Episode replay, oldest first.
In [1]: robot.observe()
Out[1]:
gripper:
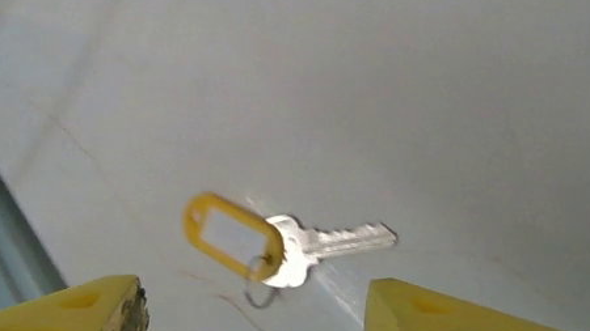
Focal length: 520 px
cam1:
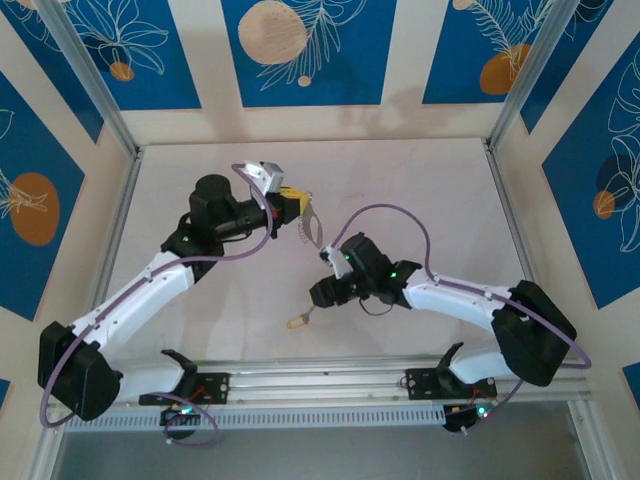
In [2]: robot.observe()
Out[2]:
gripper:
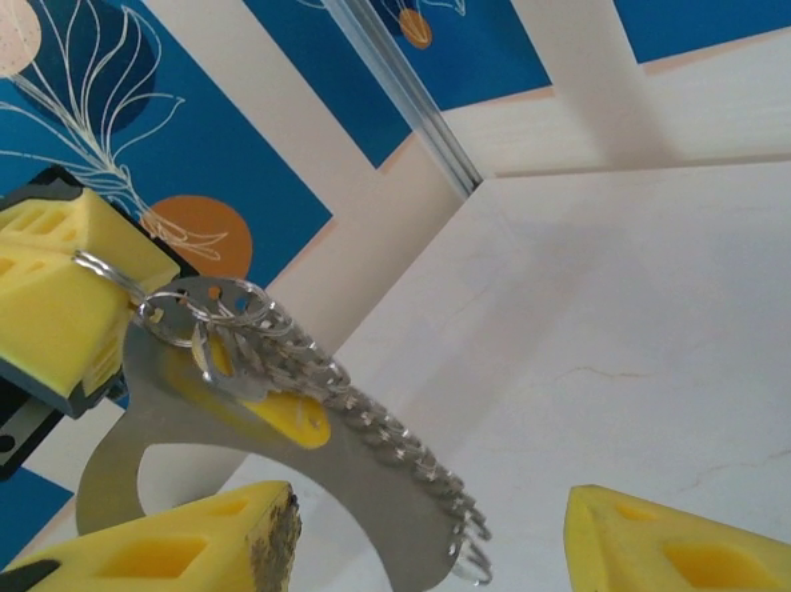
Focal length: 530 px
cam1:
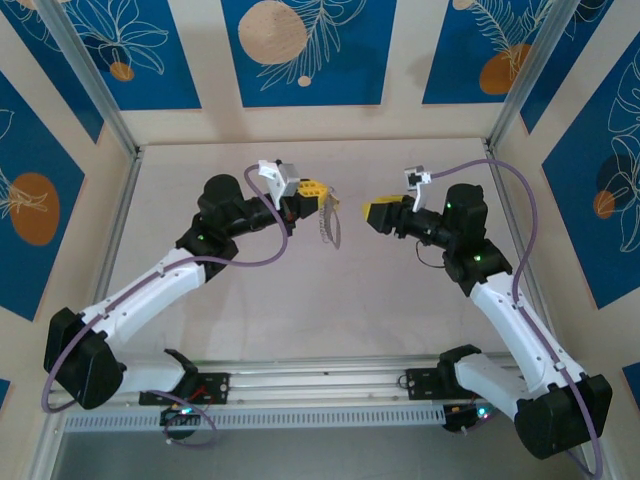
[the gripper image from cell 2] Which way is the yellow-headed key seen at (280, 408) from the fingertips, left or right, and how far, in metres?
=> 0.042 m to the left
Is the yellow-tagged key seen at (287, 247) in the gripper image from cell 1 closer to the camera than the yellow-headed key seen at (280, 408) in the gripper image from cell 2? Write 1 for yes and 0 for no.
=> 0
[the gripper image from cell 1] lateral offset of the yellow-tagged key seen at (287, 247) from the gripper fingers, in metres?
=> 0.012 m to the right
